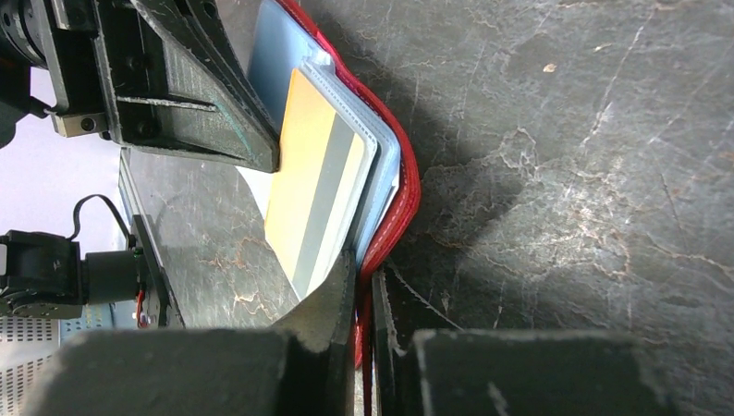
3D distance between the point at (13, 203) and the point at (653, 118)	34in
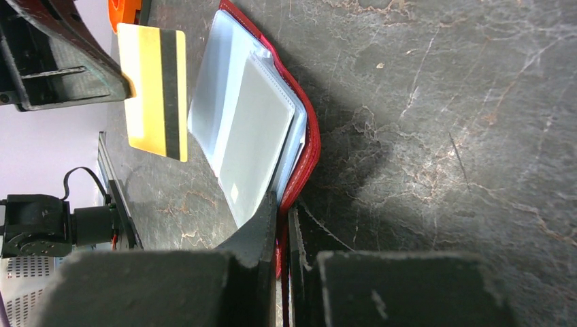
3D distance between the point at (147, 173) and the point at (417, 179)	14in
